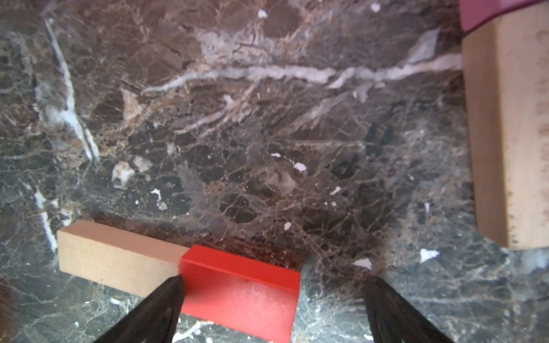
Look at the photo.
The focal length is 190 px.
For the next grasp on the pink block seen at <479, 11>, shift left or shift right? Format: JSON
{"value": "right"}

How far off are the gripper fingertips from the red block seen at <241, 293>, in m? Format: JSON
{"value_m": 0.016}

How far to go forward till I'm level with the pink block seen at <479, 11>, in m? Format: JSON
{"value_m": 0.021}

In the end effector frame, what up/down move lines me up with the pink block seen at <479, 11>, in m? Format: JSON Positive means up.
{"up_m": 0.106}

